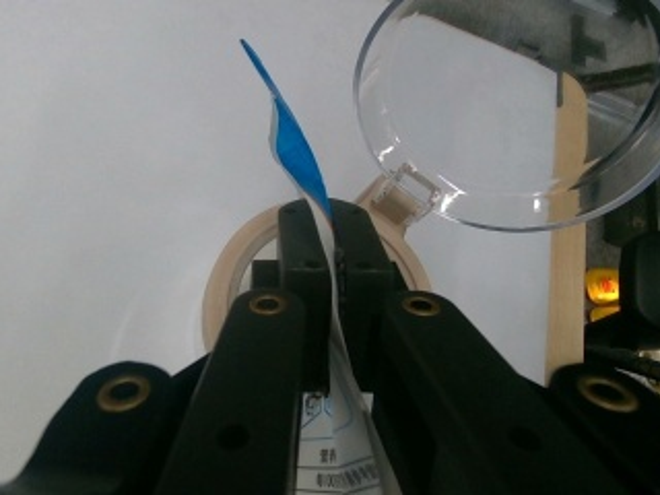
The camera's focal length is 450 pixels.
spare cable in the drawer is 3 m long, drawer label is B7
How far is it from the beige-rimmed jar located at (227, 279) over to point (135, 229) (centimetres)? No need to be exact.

The distance separating the beige-rimmed jar located at (227, 279) and point (135, 229) is roughly 11cm.

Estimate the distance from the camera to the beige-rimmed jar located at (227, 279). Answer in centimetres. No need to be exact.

The beige-rimmed jar located at (227, 279) appears at a camera distance of 14cm.

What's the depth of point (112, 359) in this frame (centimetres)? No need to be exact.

Point (112, 359) lies at roughly 20cm from the camera.

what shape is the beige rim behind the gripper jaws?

It's round, like a ring.

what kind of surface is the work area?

It's a plain white tabletop with a light wood-coloured edge.

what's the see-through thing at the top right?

It's a clear, transparent lid attached by a hinge.

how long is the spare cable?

3 m

